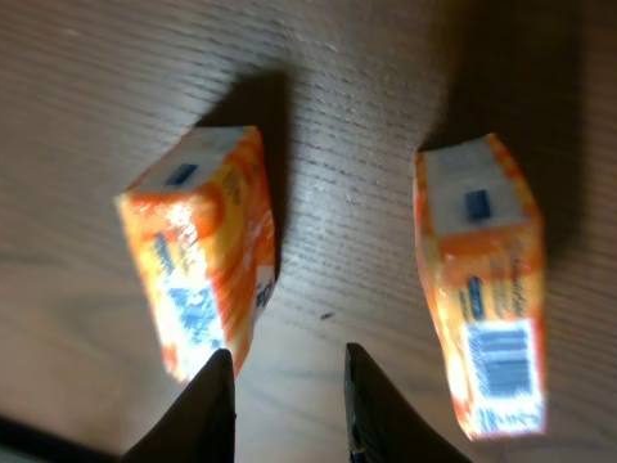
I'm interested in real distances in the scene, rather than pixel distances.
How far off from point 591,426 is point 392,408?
0.187 meters

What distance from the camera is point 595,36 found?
112 mm

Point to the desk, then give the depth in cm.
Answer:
(360, 153), 14.0 cm

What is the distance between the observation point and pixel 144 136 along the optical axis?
0.149 m

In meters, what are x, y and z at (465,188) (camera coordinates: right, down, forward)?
(0.040, -0.011, 0.109)

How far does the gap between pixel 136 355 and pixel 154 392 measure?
0.035 m

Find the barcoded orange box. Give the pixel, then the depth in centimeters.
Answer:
[486,290], 10.0 centimeters

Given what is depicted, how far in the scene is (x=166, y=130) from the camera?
0.146 meters

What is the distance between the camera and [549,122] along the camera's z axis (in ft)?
0.411

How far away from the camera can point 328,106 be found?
0.434ft

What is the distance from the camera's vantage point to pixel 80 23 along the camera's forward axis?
129mm

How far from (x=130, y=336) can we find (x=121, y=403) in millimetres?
75

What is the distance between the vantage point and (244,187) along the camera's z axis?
12.5cm

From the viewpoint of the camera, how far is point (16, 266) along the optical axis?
0.672ft

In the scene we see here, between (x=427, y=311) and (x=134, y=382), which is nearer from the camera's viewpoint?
(x=427, y=311)

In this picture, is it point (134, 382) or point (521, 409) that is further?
point (134, 382)

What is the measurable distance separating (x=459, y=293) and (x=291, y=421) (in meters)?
0.175

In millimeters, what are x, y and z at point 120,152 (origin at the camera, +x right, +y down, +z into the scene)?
(-72, -30, 155)

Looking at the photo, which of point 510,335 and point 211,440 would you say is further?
point 510,335
